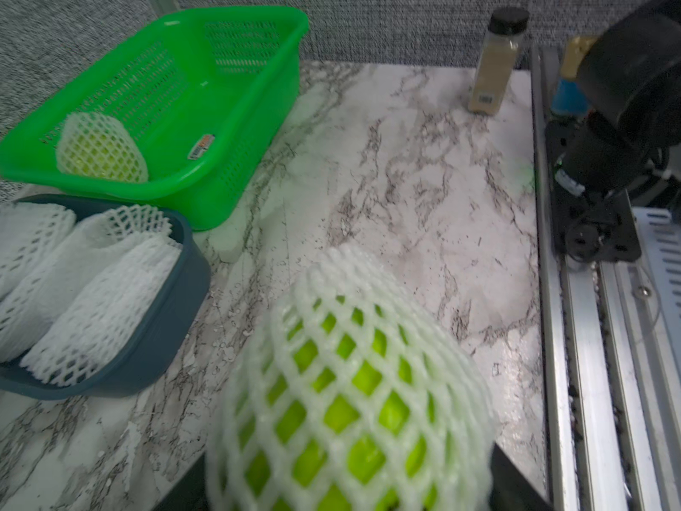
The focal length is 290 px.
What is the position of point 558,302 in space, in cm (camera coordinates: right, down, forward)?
(19.8, 3.9, 25.3)

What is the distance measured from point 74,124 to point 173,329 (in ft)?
0.84

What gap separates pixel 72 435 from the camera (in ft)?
0.79

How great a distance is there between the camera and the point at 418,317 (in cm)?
7.5

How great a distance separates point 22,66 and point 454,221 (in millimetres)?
666

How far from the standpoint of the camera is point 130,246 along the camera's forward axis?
0.795ft

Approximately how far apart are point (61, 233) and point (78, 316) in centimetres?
9.1

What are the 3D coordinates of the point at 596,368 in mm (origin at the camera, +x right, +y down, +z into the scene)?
(206, 85, 223)

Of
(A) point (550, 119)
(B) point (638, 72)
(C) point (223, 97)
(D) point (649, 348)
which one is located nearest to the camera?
(B) point (638, 72)

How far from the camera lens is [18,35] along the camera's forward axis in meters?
0.44

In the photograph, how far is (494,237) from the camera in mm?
298

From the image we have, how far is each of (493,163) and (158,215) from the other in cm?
37.8

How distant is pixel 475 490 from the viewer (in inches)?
2.27

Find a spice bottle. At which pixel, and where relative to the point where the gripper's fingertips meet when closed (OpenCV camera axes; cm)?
[498,62], offset (19.1, -27.4, 25.5)

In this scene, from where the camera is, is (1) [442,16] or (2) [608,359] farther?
(1) [442,16]

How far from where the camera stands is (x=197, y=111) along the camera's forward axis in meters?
0.48

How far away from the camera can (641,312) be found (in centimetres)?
24.1

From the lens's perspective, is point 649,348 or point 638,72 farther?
point 649,348
